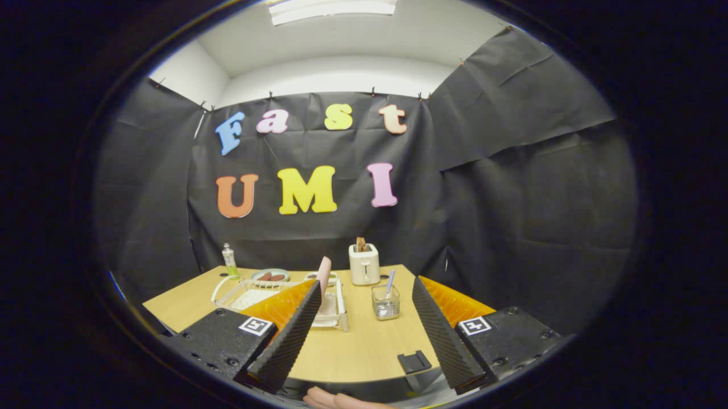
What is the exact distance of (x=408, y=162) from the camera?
1.166m

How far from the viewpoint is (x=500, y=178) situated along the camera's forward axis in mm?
680

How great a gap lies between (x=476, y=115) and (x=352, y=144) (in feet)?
2.605

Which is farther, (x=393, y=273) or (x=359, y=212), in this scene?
(x=359, y=212)

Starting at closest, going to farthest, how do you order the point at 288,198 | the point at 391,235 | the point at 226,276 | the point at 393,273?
the point at 393,273 < the point at 226,276 < the point at 288,198 < the point at 391,235

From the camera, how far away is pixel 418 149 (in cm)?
118.9

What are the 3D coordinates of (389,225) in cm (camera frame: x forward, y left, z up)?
(113.7, -12.5, -11.3)

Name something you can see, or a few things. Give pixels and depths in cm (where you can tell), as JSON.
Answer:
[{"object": "small clear basket", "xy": [386, 302]}, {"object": "wooden table", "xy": [358, 346]}, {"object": "pink plate", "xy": [324, 275]}, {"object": "white toaster", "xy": [364, 264], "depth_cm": 74.1}, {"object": "small black clamp", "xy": [414, 362]}, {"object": "white dish rack", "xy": [244, 292], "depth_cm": 53.5}]

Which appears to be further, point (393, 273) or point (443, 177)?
point (443, 177)

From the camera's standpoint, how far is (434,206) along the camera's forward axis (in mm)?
1164

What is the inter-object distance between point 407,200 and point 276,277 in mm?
924

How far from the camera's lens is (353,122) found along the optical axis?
111.7cm

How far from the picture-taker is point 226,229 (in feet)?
3.000

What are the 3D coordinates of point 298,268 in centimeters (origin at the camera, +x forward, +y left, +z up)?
(101.7, 43.2, -42.1)

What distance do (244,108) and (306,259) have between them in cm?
136.2

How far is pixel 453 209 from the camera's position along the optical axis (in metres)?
1.088

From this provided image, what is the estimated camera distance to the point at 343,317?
0.391 meters

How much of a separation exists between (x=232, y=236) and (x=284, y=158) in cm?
66.6
